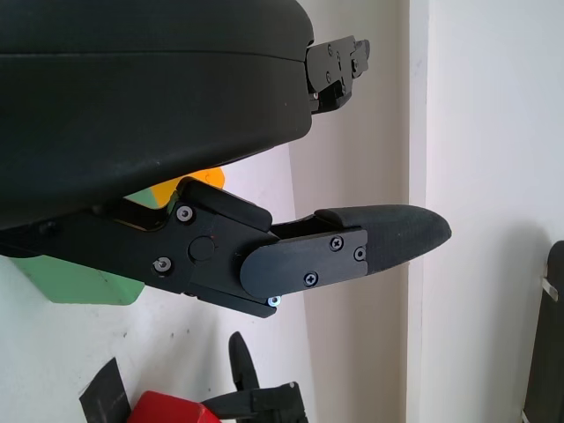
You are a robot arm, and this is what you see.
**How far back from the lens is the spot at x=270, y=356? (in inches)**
Approx. 19.2in

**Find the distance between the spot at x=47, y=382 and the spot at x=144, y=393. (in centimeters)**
Approx. 8.0cm

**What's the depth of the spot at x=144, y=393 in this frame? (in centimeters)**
Approx. 23.1cm

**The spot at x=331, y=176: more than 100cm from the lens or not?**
No

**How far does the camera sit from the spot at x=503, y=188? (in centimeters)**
Approx. 63.6cm

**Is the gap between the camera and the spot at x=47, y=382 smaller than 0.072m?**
No

